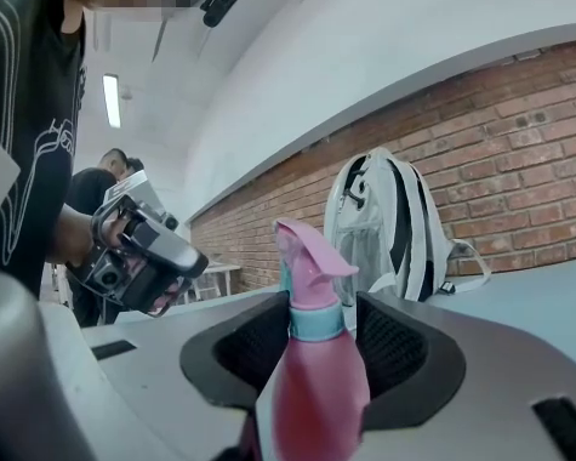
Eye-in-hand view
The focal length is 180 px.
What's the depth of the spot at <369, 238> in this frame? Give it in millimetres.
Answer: It's 335 mm away.
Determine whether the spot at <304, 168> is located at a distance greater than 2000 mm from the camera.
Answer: No
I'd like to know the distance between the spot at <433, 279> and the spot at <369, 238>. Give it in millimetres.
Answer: I get 215 mm.
